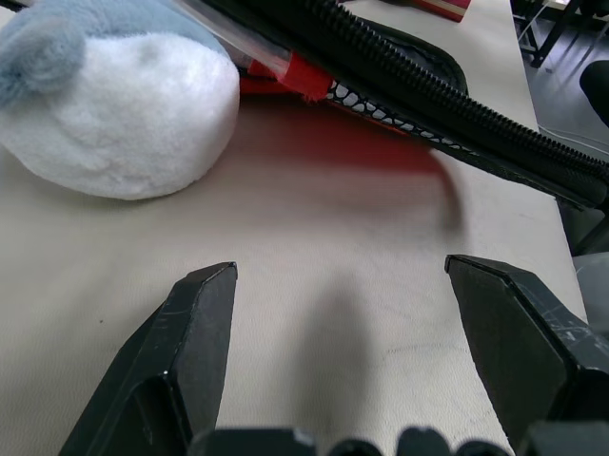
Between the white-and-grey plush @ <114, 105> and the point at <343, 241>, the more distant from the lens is the point at <343, 241>.
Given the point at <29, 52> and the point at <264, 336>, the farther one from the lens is the point at <264, 336>.
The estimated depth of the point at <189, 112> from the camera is 13 cm.
